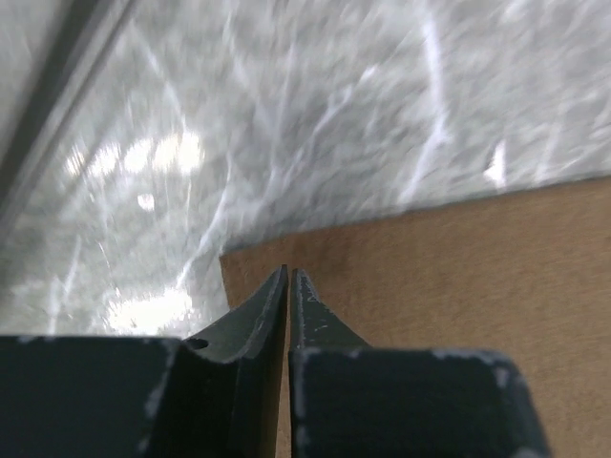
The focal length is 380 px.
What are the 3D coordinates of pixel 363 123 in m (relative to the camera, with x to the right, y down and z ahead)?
(0.028, -0.052, 0.180)

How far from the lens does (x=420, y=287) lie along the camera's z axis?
202 mm

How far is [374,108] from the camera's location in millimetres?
179

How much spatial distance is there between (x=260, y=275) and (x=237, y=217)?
0.030 m

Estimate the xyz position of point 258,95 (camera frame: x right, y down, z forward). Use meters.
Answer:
(-0.021, -0.061, 0.169)

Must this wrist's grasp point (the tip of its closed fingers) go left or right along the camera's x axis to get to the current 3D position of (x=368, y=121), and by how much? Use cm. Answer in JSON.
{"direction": "right", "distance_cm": 3.7}

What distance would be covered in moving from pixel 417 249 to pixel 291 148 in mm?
84

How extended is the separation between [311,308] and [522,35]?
7.11 inches

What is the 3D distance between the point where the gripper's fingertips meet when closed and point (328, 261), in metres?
0.044

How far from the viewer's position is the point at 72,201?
16.5 centimetres

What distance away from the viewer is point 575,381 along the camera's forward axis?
0.773ft

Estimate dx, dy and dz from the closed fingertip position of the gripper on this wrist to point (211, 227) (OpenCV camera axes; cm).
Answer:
(-3.8, -1.9, 2.8)

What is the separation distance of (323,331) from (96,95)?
5.62 inches

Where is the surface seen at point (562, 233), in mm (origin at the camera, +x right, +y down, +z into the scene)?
(148, 1, 211)

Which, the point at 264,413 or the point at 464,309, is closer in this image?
the point at 264,413

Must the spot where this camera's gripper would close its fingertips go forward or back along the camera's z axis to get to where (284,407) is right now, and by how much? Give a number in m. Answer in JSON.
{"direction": "back", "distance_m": 0.095}

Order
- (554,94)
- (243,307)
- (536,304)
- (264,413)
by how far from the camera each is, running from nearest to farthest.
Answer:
(264,413) < (243,307) < (554,94) < (536,304)

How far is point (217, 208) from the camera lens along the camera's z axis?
0.176 m

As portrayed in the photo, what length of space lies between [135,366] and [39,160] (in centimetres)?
16.6

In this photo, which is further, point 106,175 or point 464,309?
point 464,309

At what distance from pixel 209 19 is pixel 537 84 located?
6.50 inches

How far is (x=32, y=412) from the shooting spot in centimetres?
3.0

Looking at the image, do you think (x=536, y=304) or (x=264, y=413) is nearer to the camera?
(x=264, y=413)

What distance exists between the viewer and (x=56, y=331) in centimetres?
17.5

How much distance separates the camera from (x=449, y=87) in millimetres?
183

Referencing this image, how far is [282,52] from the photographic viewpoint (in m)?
0.167

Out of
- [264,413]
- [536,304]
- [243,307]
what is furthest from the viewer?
[536,304]
